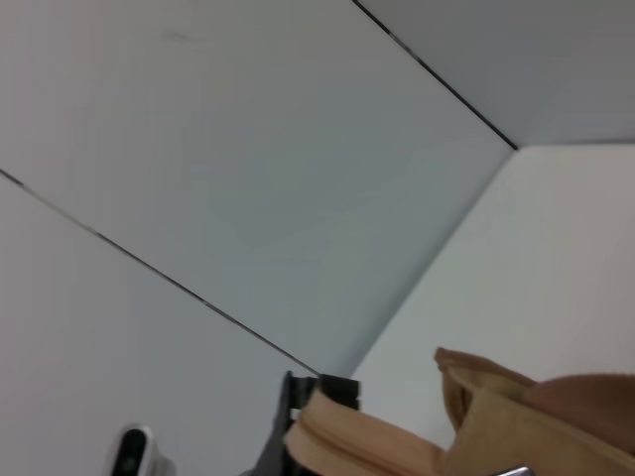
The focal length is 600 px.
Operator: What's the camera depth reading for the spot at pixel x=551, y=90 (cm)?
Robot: 63.2 centimetres
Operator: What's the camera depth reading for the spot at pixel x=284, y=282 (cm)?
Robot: 76.6 centimetres
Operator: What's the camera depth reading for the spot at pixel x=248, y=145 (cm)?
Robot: 72.3 centimetres
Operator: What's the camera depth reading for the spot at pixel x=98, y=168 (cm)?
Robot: 68.4 centimetres
